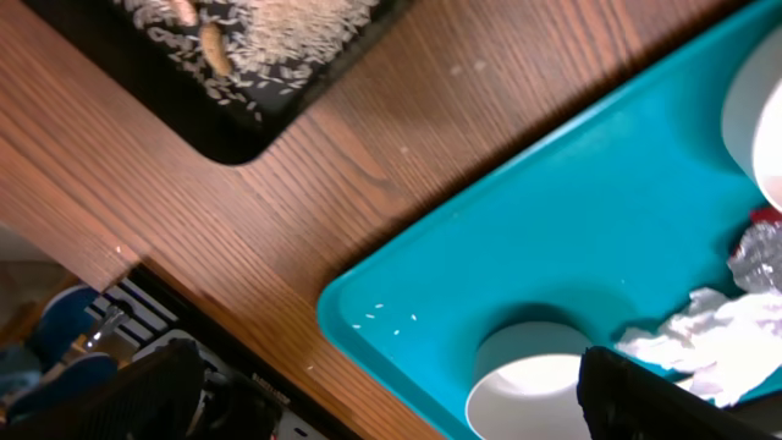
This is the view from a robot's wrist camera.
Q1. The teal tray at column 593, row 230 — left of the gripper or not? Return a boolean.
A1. False

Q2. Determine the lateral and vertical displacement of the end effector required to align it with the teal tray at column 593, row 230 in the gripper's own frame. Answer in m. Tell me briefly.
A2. It's 0.137 m right and 0.052 m down.

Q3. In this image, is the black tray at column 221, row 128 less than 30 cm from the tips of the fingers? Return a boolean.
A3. True

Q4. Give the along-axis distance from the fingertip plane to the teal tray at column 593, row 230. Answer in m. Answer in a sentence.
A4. To be level with the teal tray at column 593, row 230, the gripper must still advance 0.169 m.

